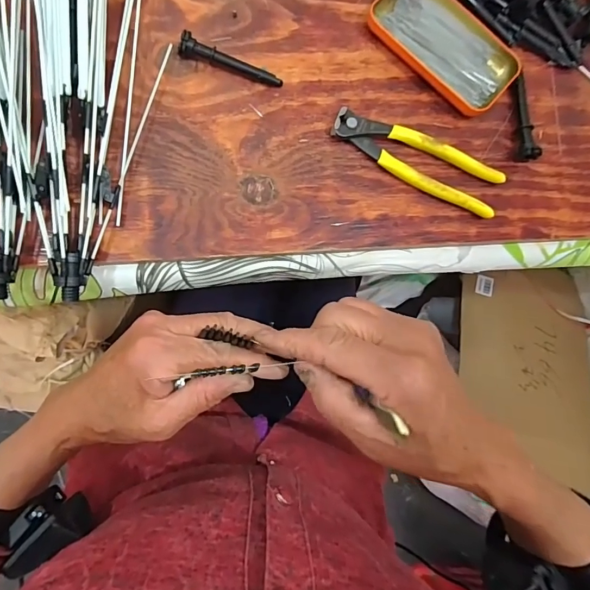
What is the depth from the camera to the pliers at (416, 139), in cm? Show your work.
Edges: (339, 110), (503, 183)
Physical size across the view: about 16.3 cm
Size in the image = sqrt((503 - 339)^2 + (183 - 110)^2) = 180 px
Focal length: about 420 px
Distance from the camera = focal length * physical size / size in the image = 420 * 16.3 / 180 = 38.0 cm
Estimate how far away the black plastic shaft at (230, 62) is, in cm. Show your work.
Edges: (180, 37), (280, 87)
Physical size across the view: about 9.9 cm
Size in the image = sqrt((280 - 180)^2 + (87 - 37)^2) = 112 px
Distance from the camera = focal length * physical size / size in the image = 420 * 9.9 / 112 = 37.1 cm
